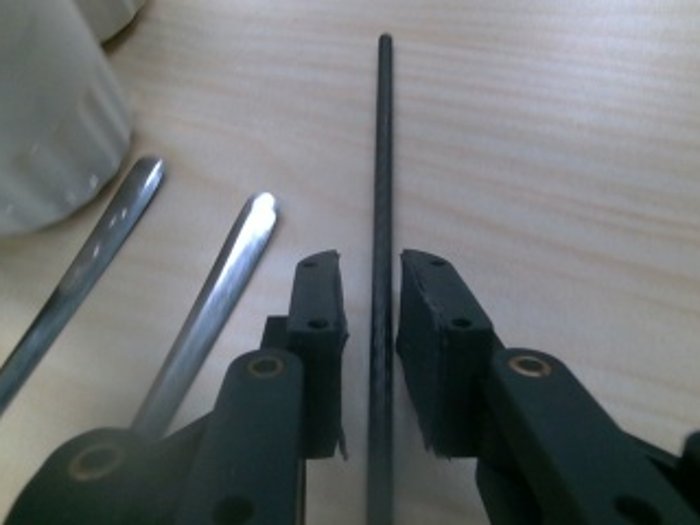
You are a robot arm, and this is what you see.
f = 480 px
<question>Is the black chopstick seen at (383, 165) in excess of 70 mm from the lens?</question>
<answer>Yes</answer>
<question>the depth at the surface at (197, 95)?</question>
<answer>150 mm</answer>
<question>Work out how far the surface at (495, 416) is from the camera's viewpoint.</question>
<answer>67 mm</answer>
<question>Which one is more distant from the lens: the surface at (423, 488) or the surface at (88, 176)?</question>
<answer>The surface at (88, 176)</answer>
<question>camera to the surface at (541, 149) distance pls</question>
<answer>136 mm</answer>
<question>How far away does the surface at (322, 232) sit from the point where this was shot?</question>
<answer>127 mm</answer>
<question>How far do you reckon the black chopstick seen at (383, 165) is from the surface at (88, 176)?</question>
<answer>80 mm</answer>
